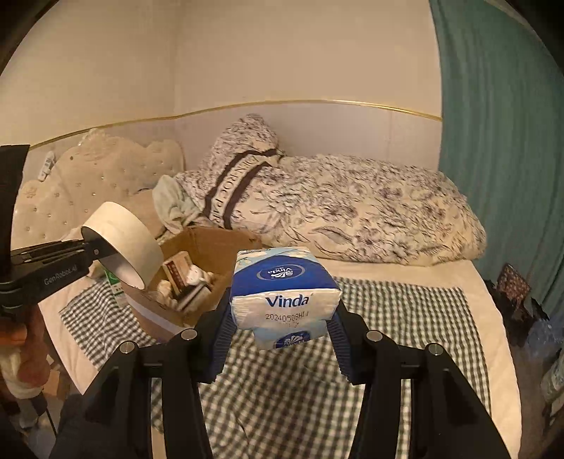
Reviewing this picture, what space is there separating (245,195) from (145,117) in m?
1.43

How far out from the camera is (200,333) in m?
0.07

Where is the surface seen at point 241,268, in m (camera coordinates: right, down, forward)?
(-0.022, 0.017, 0.120)

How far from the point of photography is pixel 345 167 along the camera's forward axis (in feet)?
2.74

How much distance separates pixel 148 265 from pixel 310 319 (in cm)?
12.8

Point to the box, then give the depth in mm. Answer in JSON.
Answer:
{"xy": [208, 247], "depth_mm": 578}

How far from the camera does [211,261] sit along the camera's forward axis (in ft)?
1.96

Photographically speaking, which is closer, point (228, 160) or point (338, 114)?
point (228, 160)

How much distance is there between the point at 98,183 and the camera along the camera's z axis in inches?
39.79

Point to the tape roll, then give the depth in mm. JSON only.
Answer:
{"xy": [127, 230], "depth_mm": 131}

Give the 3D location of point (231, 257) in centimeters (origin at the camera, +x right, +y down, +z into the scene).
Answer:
(-13.0, 5.4, 56.0)

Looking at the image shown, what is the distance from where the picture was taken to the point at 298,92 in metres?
1.17

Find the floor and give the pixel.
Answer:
(533, 376)

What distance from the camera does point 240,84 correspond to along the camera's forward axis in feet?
4.18

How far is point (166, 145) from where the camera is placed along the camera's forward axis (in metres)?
1.54

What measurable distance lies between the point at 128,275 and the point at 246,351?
0.28m

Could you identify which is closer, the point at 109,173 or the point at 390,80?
the point at 390,80

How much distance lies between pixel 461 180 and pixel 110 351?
179.0cm

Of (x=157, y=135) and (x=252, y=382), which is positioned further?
(x=157, y=135)

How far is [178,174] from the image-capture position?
0.89 metres
